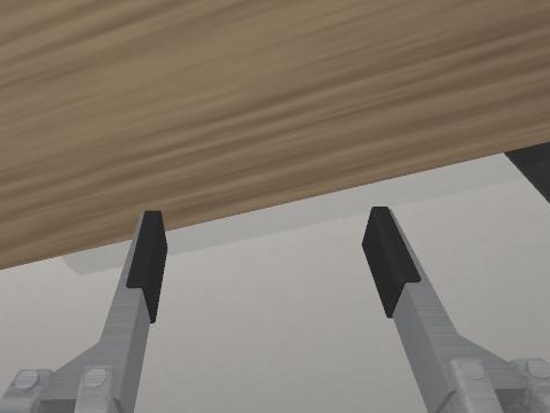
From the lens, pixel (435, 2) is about 0.175 meters away.
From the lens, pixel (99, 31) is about 0.172 meters away.
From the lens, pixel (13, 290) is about 1.578 meters away.
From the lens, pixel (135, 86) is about 0.189 meters away.
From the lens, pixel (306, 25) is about 0.177 meters away.
